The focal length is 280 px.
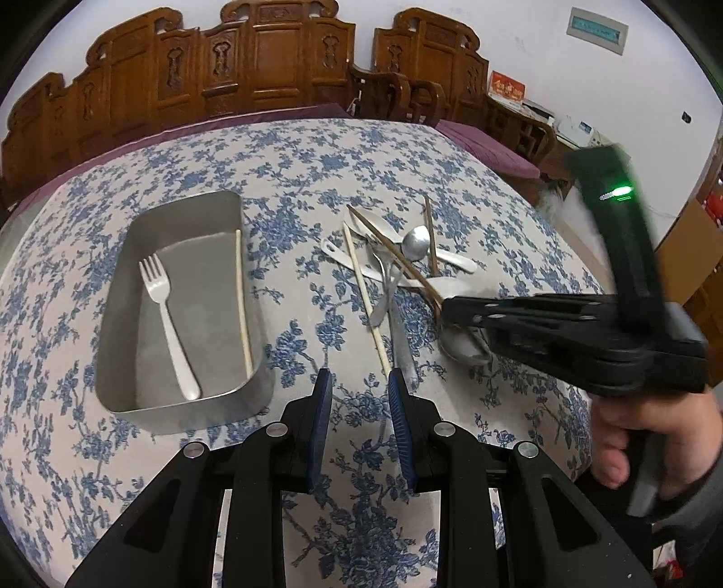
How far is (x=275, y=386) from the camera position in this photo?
0.190 m

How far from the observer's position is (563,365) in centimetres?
8.7

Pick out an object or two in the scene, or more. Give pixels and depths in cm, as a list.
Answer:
- table (294, 171): 37.8 cm
- chopstick (241, 299): 22.6 cm
- tray (136, 290): 19.9 cm
- fork (165, 312): 20.0 cm

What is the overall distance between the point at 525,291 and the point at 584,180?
0.244 m

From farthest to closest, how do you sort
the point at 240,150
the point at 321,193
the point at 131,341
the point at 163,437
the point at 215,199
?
the point at 240,150, the point at 321,193, the point at 215,199, the point at 131,341, the point at 163,437

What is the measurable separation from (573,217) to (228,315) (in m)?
1.952

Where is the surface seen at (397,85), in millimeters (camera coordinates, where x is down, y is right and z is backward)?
(-661, 108, -626)

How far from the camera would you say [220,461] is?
69 millimetres

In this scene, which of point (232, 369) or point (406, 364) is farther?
point (406, 364)

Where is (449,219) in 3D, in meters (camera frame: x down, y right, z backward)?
(-0.121, 0.121, -0.356)

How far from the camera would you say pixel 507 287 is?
29.1cm

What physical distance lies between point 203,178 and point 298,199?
17.6 centimetres

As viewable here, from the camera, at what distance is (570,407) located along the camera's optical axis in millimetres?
207

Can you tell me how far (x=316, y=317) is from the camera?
23.1 cm

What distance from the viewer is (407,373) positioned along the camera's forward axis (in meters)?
0.210

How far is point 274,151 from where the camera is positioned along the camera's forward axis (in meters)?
0.422

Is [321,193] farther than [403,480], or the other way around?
[321,193]

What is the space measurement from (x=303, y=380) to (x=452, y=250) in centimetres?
22.6
